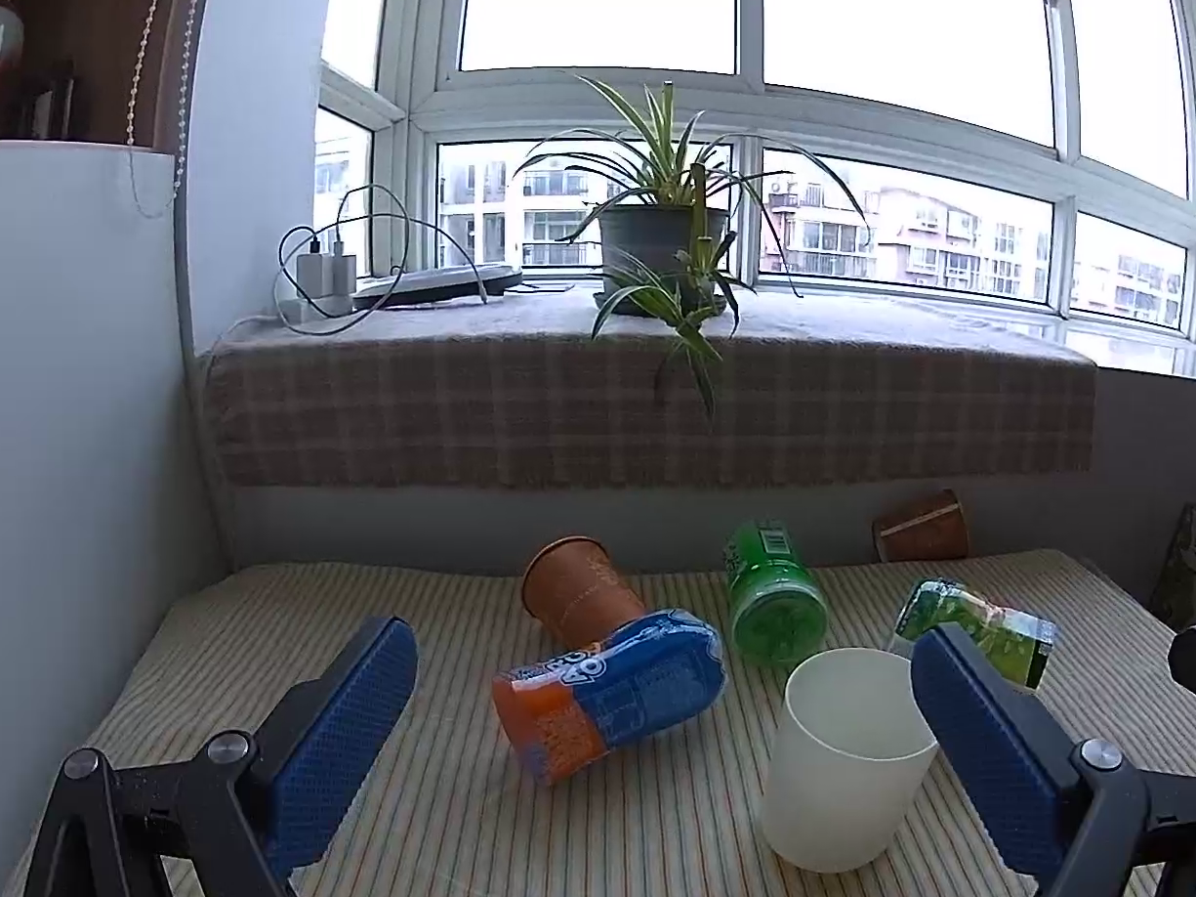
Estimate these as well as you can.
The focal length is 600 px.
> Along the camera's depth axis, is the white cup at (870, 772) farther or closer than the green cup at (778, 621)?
closer
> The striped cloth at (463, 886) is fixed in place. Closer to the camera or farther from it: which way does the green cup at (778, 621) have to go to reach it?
closer
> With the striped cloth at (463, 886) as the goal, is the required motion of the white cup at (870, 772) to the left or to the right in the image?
left
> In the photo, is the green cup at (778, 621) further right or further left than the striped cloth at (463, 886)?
right
